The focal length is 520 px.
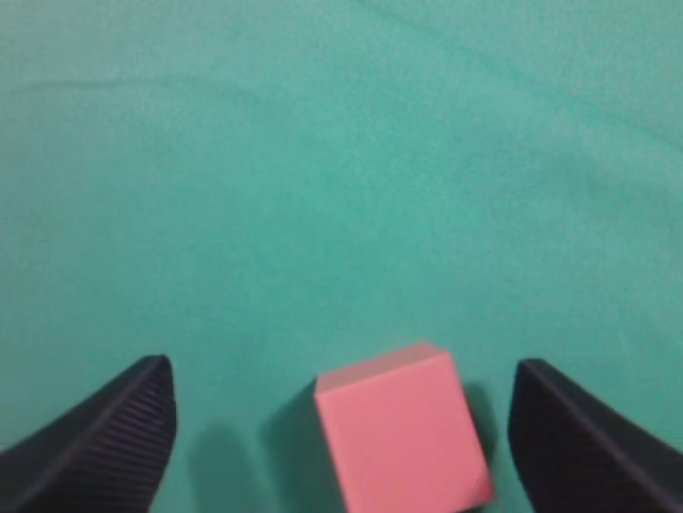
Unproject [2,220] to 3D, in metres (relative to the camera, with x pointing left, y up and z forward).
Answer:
(0.104, 0.005, 0.160)

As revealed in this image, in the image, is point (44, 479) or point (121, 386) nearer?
point (44, 479)

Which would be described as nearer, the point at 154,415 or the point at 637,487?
the point at 637,487

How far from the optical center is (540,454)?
0.10 meters

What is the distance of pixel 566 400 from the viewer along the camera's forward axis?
0.09m

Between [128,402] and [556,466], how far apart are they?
0.08 meters

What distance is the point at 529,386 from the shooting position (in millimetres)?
106

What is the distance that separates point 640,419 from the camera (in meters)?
0.15

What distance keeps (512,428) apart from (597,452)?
3.5 cm

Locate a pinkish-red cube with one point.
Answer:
(400, 439)

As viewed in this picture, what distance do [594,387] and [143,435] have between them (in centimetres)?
12.3

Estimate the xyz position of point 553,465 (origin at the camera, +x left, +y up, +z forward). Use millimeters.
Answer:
(-39, -42, 97)

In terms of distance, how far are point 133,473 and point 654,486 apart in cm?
8.4

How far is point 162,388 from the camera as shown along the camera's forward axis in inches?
4.28

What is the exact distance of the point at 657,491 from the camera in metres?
0.07

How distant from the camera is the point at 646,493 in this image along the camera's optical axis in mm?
69

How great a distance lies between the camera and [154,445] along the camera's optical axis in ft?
0.35
